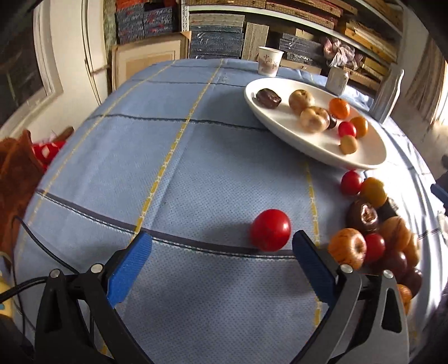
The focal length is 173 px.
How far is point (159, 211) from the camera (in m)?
0.144
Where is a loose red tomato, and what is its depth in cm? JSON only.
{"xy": [270, 230], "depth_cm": 11.0}
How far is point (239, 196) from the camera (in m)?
0.157
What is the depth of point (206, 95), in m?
0.284
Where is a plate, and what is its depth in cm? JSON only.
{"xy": [280, 126], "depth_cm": 16.7}
